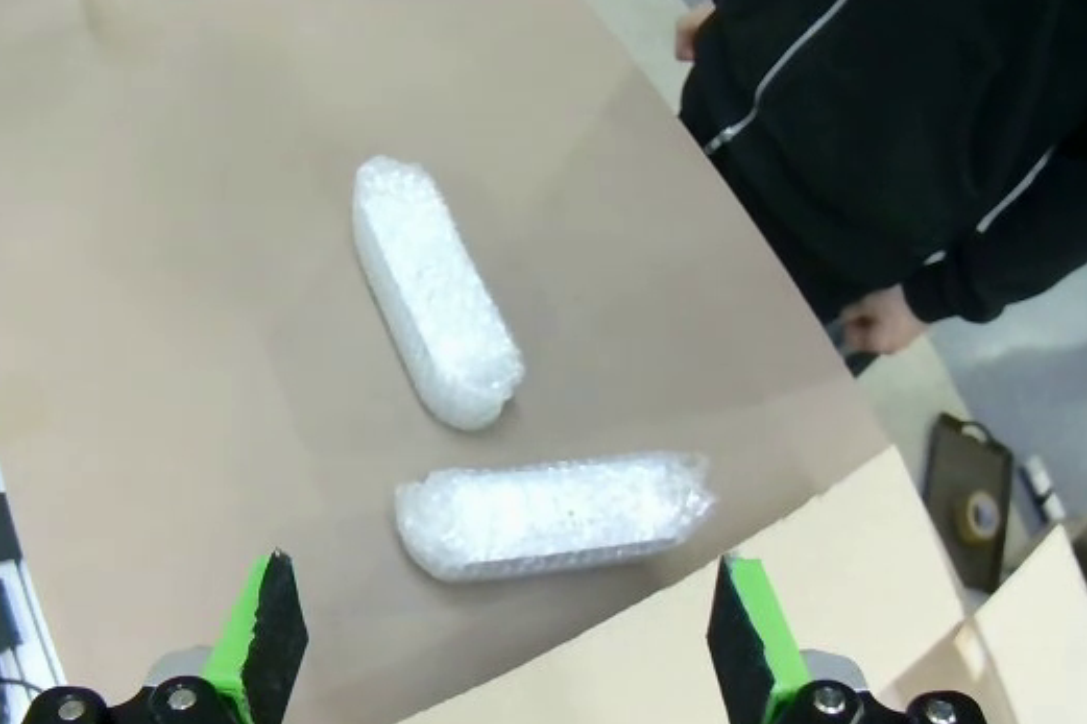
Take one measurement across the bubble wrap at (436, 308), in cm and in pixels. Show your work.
True size ≈ 18.1 cm
Endpoints: (365, 163), (492, 421)
Apparent size = √((492 − 365)² + (421 − 163)²) = 288 px
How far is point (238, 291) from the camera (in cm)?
51.0
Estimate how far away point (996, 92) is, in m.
0.428
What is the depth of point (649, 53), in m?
1.838
